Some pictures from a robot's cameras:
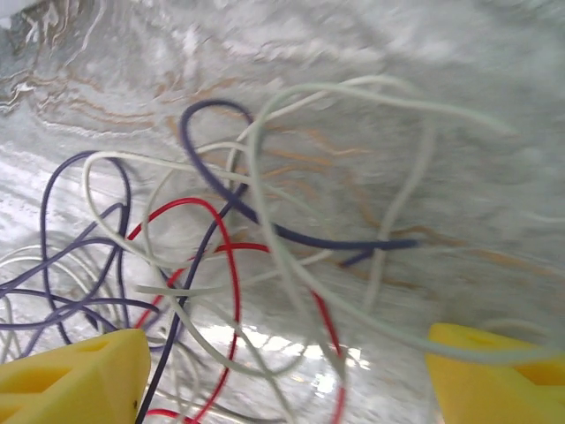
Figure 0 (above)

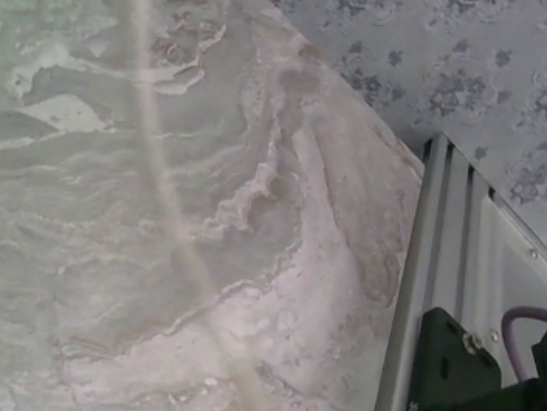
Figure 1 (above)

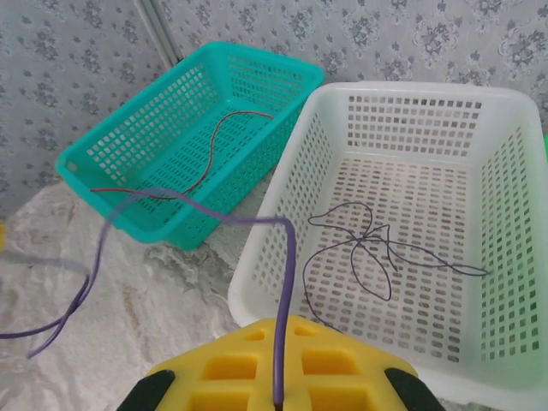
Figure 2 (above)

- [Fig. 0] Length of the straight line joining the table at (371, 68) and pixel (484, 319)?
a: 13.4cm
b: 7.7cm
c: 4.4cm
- b
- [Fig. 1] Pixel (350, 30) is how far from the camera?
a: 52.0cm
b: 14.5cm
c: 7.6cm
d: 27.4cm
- a
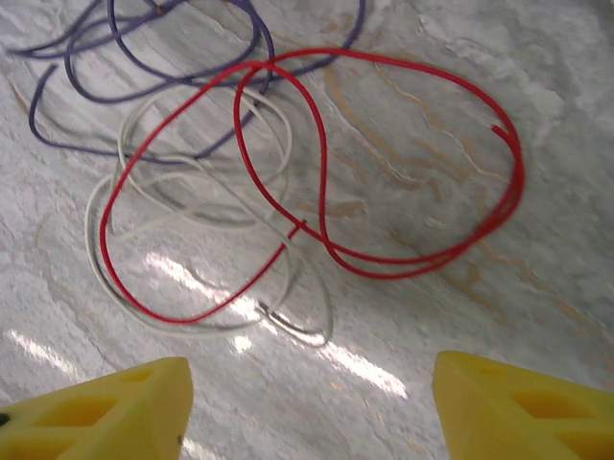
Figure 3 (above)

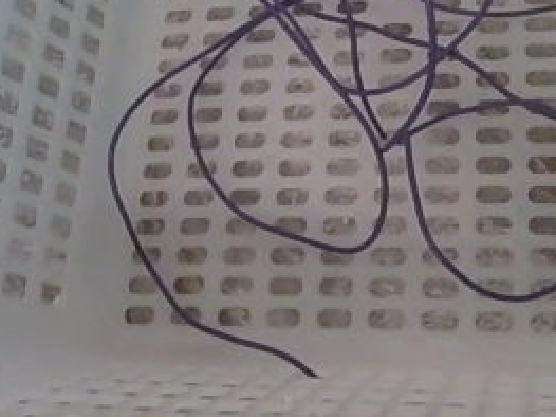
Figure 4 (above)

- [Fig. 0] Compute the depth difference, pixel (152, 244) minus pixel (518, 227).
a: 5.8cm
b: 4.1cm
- b
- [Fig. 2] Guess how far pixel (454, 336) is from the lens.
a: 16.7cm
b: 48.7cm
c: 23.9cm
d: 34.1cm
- d
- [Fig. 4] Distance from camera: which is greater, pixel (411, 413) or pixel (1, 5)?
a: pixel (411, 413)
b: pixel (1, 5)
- b
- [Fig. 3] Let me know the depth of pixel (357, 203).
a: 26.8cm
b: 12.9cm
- b
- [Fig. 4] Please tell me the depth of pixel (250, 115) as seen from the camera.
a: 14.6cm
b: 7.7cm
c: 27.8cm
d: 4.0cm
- c
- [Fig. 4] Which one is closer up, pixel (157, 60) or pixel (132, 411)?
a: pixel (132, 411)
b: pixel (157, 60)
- a
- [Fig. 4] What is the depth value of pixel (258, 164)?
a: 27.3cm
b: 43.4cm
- a
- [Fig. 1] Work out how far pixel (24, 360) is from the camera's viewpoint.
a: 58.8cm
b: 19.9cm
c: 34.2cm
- b
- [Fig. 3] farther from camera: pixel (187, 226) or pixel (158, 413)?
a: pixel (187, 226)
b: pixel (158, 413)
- a
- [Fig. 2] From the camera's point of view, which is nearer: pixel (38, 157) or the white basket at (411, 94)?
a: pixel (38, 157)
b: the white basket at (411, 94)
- b
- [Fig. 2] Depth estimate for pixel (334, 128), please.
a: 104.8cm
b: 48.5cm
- b
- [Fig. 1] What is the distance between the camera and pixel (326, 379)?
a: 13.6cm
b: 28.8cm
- b
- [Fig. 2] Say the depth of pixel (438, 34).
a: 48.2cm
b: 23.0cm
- a
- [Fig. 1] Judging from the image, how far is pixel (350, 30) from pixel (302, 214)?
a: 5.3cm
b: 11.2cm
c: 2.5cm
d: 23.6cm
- d
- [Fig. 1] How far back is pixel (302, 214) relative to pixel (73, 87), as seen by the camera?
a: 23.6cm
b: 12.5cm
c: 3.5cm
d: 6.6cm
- d
